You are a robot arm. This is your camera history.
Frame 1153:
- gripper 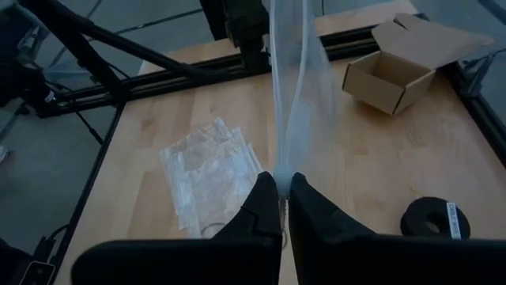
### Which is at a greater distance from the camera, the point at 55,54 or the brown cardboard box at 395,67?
the point at 55,54

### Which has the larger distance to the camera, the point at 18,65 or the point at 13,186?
the point at 13,186

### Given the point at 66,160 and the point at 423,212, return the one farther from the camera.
the point at 66,160

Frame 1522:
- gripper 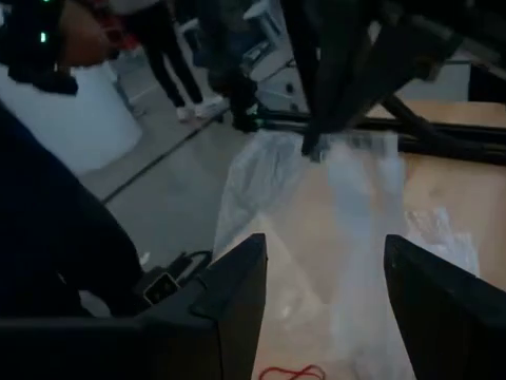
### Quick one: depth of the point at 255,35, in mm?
2194mm

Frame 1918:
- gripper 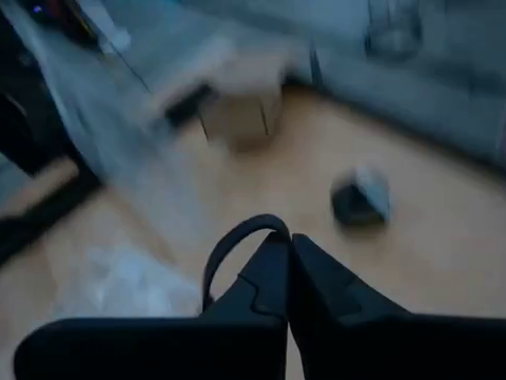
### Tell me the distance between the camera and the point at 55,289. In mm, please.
510mm

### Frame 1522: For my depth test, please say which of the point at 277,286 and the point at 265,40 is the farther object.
the point at 265,40

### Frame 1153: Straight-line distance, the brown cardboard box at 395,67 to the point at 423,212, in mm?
273mm

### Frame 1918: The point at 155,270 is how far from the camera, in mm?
472mm

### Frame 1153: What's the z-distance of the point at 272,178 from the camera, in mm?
99mm

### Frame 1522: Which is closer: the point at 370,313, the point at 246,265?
the point at 246,265

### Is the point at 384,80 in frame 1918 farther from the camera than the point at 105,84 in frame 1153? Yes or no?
yes

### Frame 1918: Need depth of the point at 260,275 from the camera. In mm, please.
74mm

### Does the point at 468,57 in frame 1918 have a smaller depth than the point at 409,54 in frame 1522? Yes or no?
no

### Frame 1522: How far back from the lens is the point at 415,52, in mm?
138mm

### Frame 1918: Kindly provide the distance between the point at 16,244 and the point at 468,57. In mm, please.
1839mm

